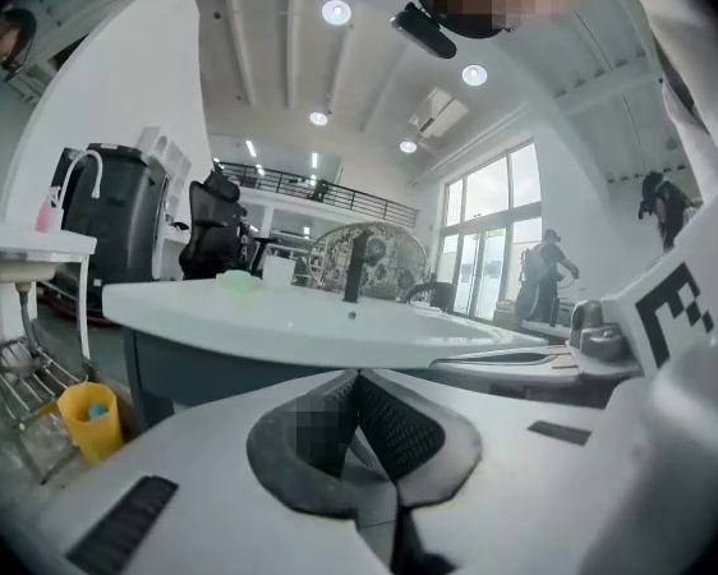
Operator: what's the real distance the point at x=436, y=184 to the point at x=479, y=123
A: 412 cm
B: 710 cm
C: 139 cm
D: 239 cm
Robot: D
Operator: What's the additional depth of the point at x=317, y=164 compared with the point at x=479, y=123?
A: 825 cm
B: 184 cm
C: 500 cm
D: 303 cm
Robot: B
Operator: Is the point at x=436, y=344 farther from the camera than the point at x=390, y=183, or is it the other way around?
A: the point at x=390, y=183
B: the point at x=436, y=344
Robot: A
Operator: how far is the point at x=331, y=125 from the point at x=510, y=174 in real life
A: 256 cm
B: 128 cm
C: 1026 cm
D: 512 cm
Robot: D
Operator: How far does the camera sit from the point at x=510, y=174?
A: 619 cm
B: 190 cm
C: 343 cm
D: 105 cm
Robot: C
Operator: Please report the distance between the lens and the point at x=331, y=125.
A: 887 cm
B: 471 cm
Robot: B
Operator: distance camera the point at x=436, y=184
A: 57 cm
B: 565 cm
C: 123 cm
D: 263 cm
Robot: B
